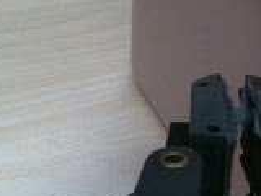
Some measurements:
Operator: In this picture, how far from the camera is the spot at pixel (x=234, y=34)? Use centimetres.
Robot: Approximately 10.4 centimetres.
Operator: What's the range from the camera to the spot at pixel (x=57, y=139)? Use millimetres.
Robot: Approximately 206 millimetres.
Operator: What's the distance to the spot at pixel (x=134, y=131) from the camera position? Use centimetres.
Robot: About 21.0 centimetres from the camera.
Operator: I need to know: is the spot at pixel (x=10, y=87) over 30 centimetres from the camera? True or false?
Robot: False.
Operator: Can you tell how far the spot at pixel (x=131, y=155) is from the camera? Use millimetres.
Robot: That's 200 millimetres.
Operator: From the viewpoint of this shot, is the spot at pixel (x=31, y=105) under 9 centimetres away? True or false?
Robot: False.
